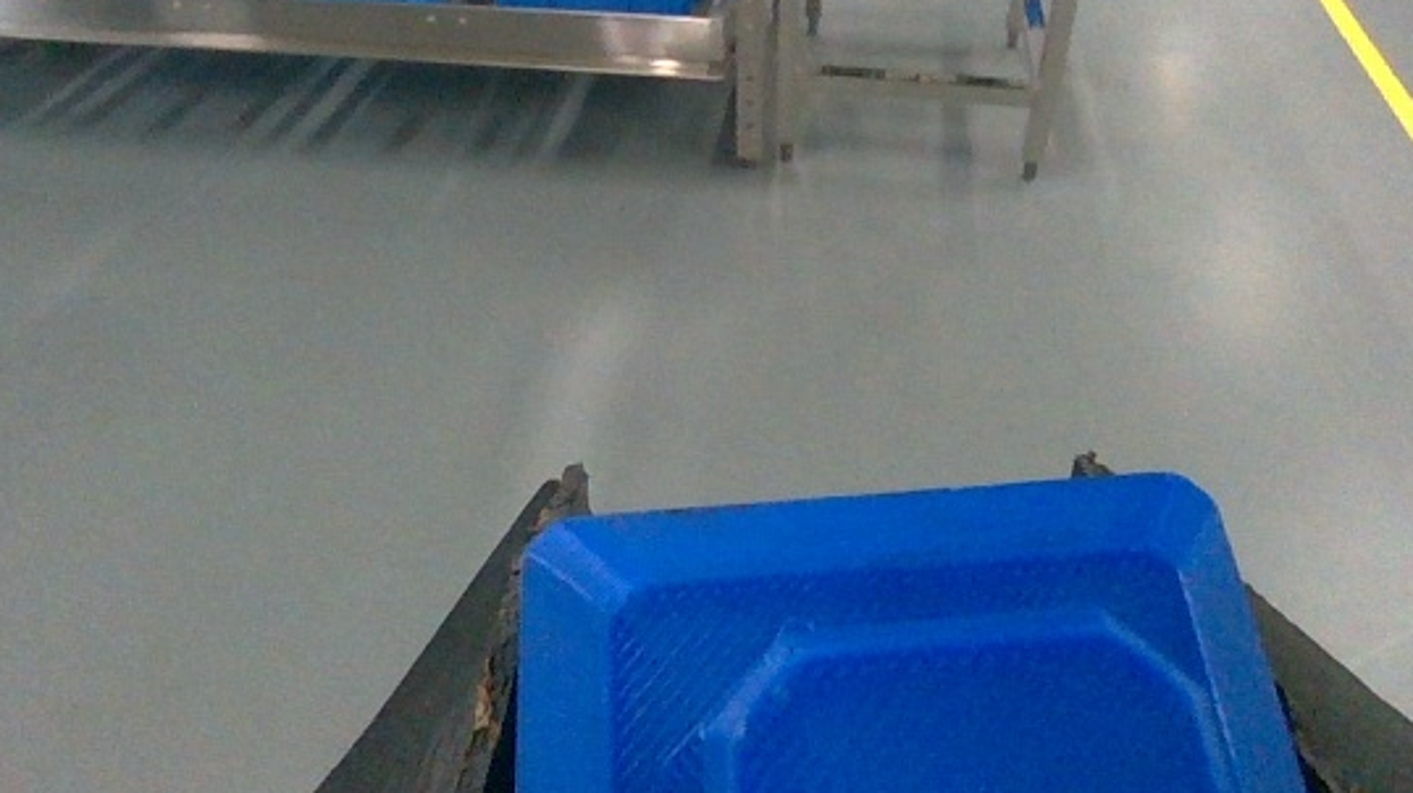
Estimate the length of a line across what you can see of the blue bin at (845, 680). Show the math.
Actual size ~ 4.7 cm
Edges: (521, 680), (1272, 680)
Size in the image = 1272 - 521 = 751 px
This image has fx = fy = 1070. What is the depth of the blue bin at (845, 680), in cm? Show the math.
Distance = focal length * actual size / size in the image = 1070 * 4.7 / 751 = 6.7 cm
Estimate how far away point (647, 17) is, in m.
1.73
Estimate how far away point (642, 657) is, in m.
0.06
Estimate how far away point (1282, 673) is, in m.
0.07
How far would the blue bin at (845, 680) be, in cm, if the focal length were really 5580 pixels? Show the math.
Distance = focal length * actual size / size in the image = 5580 * 4.7 / 751 = 34.9 cm
